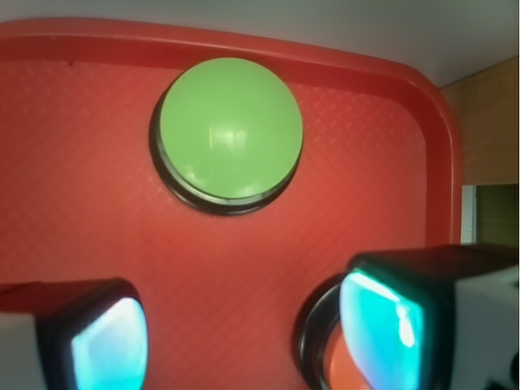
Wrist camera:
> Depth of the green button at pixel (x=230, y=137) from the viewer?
About 12.6 cm from the camera.
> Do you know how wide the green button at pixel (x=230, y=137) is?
About 6.9 cm across.
